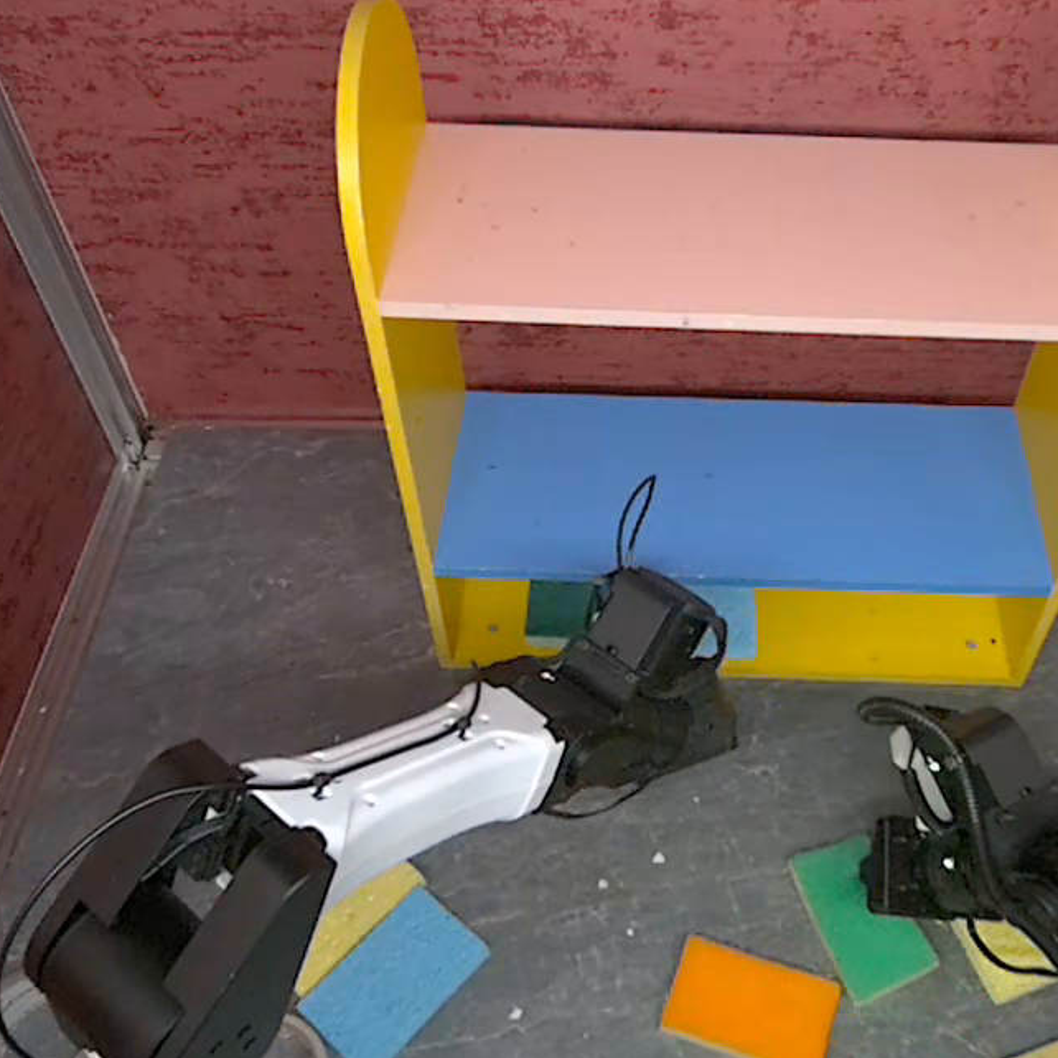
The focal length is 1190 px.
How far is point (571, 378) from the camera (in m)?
1.222
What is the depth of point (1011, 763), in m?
0.728
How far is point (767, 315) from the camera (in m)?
0.739
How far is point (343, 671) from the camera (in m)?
1.051
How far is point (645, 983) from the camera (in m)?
0.877
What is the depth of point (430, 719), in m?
0.604
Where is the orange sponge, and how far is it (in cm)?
(749, 1007), 85.6 cm
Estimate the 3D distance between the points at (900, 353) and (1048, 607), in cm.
35.1
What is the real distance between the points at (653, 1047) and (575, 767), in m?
0.304
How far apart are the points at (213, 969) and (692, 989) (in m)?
0.472
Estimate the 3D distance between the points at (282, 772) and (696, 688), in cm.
35.5
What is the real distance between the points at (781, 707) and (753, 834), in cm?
13.4
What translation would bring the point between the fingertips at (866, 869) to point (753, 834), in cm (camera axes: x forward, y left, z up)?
3.4, 8.3, 1.9
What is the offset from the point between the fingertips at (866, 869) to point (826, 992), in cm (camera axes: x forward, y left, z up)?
-5.6, 3.9, -7.4
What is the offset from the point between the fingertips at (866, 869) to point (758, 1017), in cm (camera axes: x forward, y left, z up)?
-6.6, 8.9, -8.8
